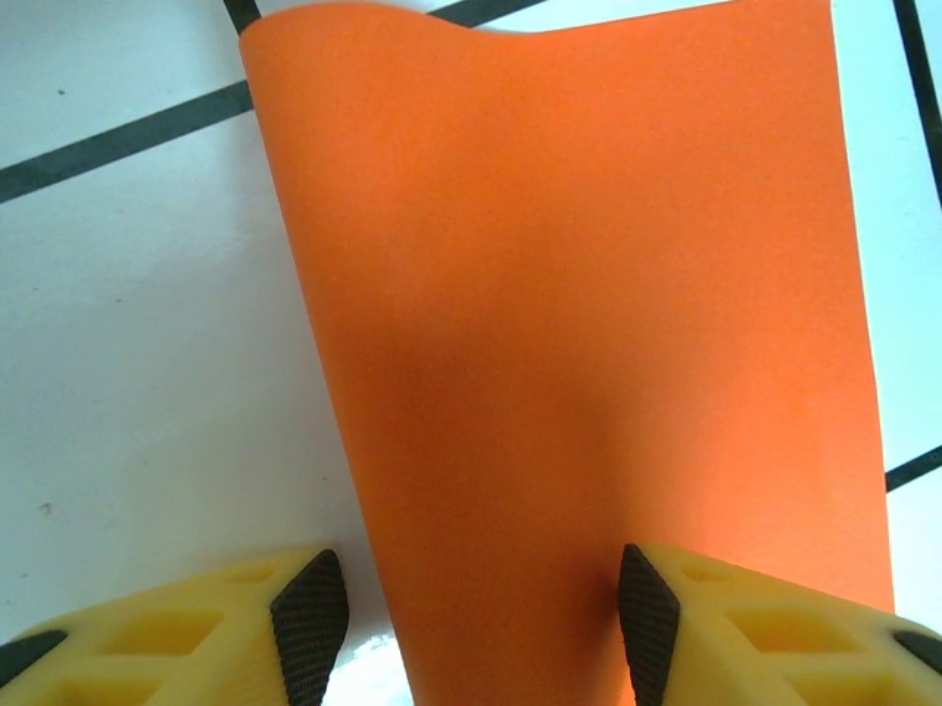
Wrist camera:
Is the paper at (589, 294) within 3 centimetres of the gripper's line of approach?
Nope.
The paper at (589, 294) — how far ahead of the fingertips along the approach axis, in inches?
0.6 inches.
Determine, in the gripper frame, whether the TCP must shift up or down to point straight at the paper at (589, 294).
Up.
